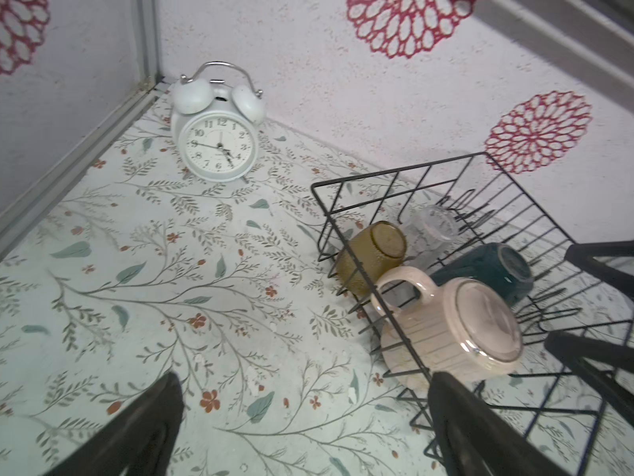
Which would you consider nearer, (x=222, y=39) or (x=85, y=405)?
(x=85, y=405)

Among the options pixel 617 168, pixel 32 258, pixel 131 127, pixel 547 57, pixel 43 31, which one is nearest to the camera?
pixel 32 258

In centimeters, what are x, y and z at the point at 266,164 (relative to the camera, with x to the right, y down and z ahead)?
(-8.7, -11.8, 45.1)

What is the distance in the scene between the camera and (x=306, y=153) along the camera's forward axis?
0.499 metres

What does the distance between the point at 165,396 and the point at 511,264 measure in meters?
0.352

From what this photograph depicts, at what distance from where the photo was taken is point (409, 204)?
1.740 ft

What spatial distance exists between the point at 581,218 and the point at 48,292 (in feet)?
3.262

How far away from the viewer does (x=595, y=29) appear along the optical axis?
0.392 metres

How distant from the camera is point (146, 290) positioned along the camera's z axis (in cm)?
28.5

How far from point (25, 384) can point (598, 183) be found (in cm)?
95.0

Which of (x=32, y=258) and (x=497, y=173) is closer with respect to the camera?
(x=32, y=258)

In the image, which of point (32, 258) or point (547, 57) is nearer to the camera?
point (32, 258)

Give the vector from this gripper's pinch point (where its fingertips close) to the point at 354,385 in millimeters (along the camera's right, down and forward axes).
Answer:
(44, 110, 215)

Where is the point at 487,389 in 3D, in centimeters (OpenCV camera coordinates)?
(23.4, 19.5, 37.0)

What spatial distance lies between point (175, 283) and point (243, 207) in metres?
0.136

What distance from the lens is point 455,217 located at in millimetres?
561

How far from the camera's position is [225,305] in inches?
12.07

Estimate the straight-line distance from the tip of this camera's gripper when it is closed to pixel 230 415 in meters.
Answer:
0.209

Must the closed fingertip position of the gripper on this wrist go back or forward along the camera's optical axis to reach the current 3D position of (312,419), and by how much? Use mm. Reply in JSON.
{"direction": "forward", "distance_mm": 181}

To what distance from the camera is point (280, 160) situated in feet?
1.532

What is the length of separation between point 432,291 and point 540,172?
51.5 cm

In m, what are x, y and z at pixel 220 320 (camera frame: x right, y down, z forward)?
(-0.108, 0.086, 0.295)

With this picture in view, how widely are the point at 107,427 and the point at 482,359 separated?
0.830ft

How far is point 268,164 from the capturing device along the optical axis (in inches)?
17.77

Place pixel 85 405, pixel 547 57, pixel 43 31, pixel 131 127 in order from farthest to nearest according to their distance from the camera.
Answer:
1. pixel 547 57
2. pixel 131 127
3. pixel 43 31
4. pixel 85 405

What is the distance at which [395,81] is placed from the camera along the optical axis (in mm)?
464

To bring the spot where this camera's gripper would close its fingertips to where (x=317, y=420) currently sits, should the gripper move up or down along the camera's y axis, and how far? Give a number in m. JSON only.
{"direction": "down", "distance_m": 0.128}
